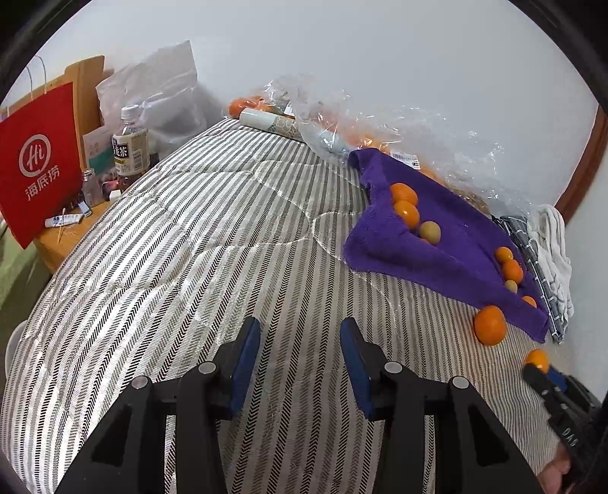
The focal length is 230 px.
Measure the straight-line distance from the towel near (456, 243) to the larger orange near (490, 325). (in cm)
It's about 14.7 centimetres.

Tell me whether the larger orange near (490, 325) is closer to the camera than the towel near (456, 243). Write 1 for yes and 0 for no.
1

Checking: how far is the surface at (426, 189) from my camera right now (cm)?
It's about 31.4 centimetres away.

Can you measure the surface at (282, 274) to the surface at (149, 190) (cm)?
Best guess: 14.4 centimetres.

